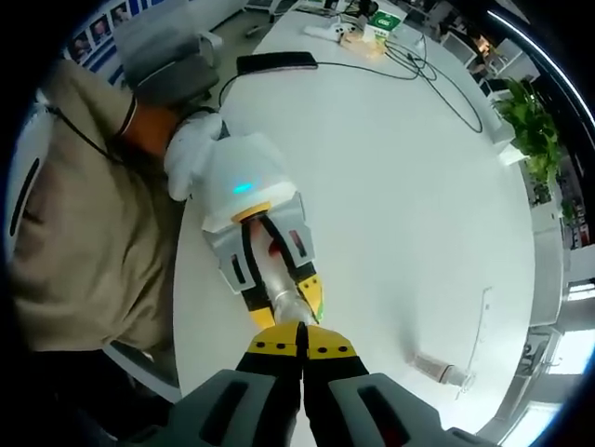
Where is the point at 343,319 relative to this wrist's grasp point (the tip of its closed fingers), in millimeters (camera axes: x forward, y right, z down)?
(97, 35, 57)

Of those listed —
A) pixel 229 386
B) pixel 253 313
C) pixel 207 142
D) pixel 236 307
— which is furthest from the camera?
pixel 236 307

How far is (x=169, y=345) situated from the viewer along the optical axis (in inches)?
8.06

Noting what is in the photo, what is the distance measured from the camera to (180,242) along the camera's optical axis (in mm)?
205

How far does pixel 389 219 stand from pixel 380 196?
0.034m

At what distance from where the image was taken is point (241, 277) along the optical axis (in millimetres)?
164

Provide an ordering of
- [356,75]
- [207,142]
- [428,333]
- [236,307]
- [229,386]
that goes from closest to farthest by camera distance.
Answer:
[229,386] → [207,142] → [236,307] → [428,333] → [356,75]

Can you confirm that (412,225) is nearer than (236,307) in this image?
No

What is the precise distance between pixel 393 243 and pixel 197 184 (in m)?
0.247

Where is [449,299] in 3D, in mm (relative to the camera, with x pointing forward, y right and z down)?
(260, 249, 121)

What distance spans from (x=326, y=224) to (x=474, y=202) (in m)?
0.365

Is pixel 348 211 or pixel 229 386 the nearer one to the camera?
pixel 229 386

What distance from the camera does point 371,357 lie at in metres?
0.221

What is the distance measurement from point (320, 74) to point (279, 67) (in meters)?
0.082

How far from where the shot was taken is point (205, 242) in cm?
21.2

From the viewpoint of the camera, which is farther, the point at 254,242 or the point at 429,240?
the point at 429,240

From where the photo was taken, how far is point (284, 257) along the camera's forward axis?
18.1 cm

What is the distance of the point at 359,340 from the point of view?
22.3 centimetres

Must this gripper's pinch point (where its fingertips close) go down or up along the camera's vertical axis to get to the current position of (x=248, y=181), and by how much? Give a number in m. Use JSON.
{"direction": "up", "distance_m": 0.081}

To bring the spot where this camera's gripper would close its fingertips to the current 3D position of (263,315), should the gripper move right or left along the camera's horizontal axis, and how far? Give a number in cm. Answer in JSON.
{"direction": "left", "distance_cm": 5.0}

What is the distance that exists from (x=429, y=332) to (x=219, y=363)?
12.37 inches

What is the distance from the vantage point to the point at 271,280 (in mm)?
213

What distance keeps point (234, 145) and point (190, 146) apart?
0.027m

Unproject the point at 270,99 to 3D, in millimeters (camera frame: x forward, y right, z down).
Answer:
(268, -59, -213)

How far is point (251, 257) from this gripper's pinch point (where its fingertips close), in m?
0.083

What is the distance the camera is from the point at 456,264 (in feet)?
0.906

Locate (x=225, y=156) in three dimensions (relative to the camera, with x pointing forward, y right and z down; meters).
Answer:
(0.101, -0.046, -0.042)
